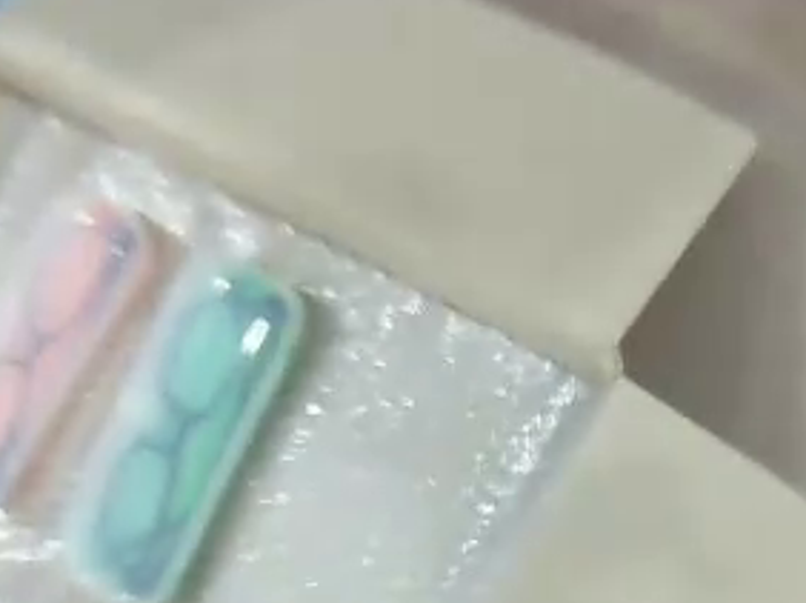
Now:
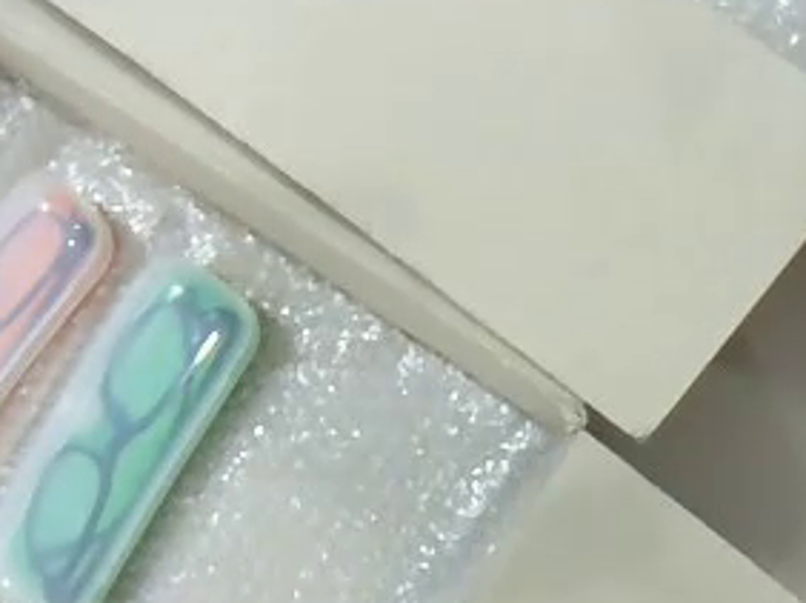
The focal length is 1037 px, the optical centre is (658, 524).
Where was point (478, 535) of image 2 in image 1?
[532, 490]
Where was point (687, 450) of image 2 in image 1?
[725, 389]
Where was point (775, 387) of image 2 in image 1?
[805, 322]
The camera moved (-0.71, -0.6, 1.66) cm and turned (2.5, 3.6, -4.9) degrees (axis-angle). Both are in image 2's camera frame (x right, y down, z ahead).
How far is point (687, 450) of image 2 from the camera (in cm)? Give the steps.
Same point in image 1: (725, 389)
Lens distortion: small
With the camera's turn undone = (725, 389) rotated by (-2.5, -3.6, 4.9) degrees = (669, 438)
Parallax in x = 669 − 687 = -18 px
Pixels from centre = 669 − 658 = 11 px
Depth = (focal length × move right − pixels from centre × move ahead) ÷ parallax = (1037 × (-0.71) − 11 × 1.66) ÷ (-18) = (-736.27 − 18.26) ÷ (-18) = -754.53 ÷ (-18) = 41.9 cm
